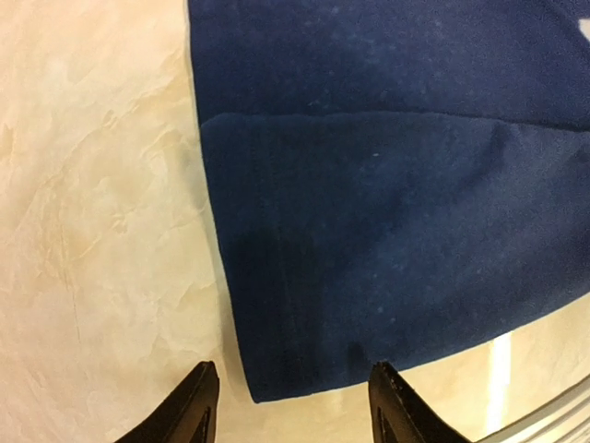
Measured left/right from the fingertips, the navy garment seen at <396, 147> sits 4.5 cm right.
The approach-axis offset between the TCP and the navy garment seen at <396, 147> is 6.8 cm.
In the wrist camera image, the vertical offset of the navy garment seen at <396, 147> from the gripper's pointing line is 6.0 cm up.
